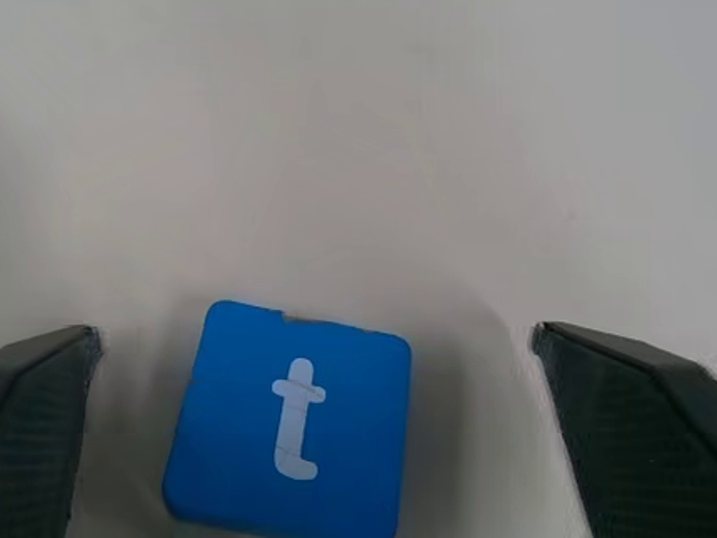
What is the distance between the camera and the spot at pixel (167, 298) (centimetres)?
10.9
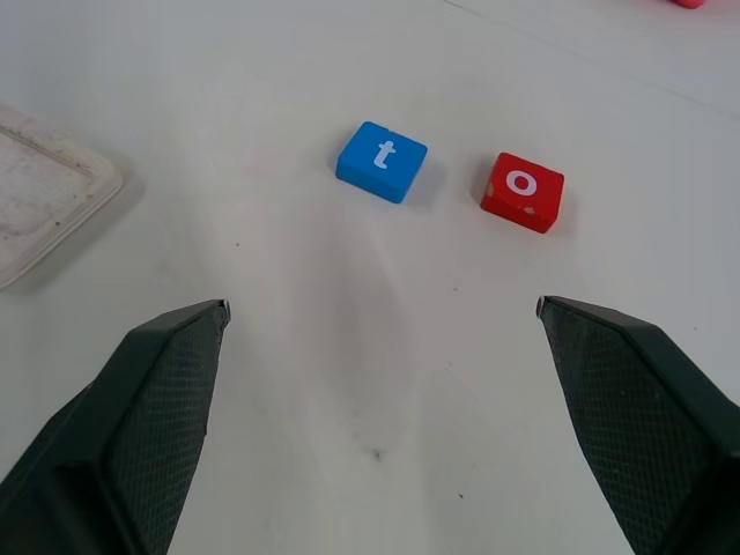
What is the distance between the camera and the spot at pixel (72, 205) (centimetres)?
18.0
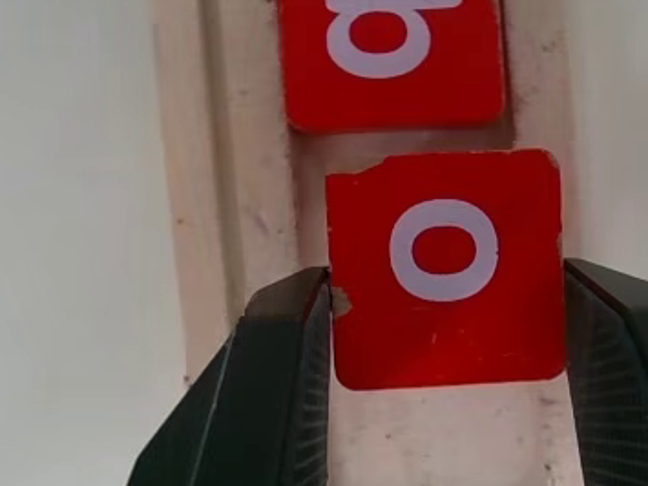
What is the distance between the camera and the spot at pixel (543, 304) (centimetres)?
9.4
